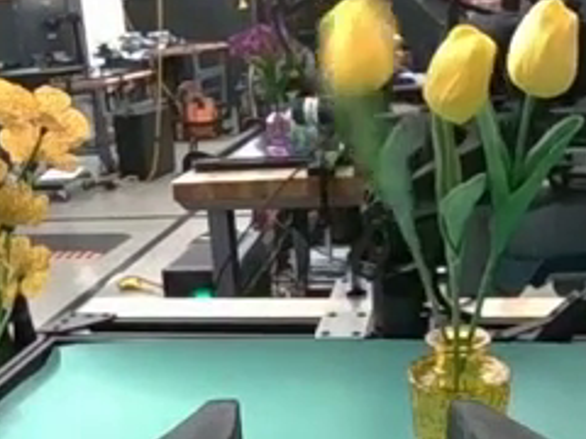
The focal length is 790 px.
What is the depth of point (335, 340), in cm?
82.5
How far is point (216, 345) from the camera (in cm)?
83.6
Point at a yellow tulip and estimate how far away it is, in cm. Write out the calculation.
Pixel: (545, 45)
Endpoints: (509, 48), (577, 48)
Span in the image = 577 - 509 = 68 px
True span ~ 3.6 cm
Distance = focal length * true span / span in the image = 790 * 3.6 / 68 = 41.8 cm
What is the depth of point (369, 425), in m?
0.651
